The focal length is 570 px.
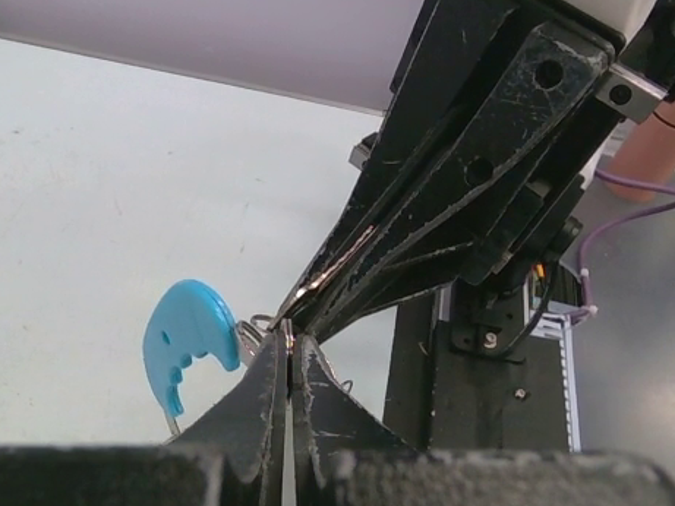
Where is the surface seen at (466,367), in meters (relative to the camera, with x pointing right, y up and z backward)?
(0.116, -0.105, -0.524)

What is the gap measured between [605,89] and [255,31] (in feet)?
2.248

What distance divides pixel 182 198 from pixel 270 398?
552 mm

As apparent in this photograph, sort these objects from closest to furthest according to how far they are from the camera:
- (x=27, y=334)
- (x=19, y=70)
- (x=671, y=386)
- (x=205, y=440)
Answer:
(x=205, y=440)
(x=27, y=334)
(x=671, y=386)
(x=19, y=70)

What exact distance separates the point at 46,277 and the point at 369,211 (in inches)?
17.42

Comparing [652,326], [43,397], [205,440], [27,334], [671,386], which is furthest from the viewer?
[652,326]

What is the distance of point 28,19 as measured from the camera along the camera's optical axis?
826 mm

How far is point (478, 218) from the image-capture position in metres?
0.209

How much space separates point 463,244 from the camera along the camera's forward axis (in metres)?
0.218

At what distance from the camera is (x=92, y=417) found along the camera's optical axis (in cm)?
44.5

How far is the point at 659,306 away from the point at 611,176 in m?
0.178

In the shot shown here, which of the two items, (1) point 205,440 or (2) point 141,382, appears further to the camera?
(2) point 141,382

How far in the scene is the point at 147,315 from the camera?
51.6 cm

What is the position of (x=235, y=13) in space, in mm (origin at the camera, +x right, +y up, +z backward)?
(-139, 322, -775)

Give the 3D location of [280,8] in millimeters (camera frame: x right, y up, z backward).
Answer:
(-76, 322, -762)

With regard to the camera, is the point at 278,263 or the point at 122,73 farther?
the point at 122,73

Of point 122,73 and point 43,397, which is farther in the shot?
point 122,73

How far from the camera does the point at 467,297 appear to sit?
0.570 meters

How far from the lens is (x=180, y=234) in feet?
1.925

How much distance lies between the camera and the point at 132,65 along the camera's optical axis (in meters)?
0.780

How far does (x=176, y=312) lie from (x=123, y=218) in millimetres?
424

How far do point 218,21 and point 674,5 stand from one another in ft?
2.256

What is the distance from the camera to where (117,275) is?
541 millimetres
